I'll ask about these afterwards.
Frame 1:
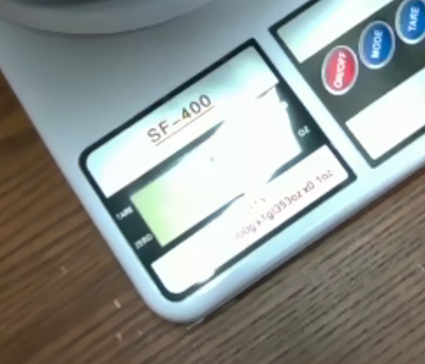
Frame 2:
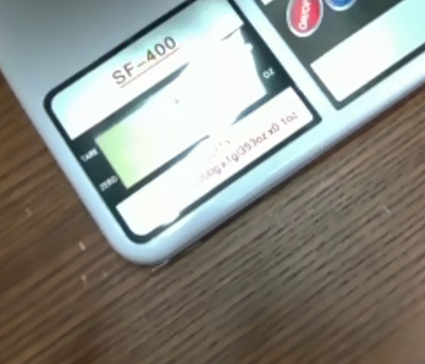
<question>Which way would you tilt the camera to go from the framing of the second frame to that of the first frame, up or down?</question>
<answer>up</answer>
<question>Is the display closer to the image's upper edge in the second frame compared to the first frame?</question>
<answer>yes</answer>
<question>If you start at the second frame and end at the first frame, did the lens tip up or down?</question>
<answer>up</answer>
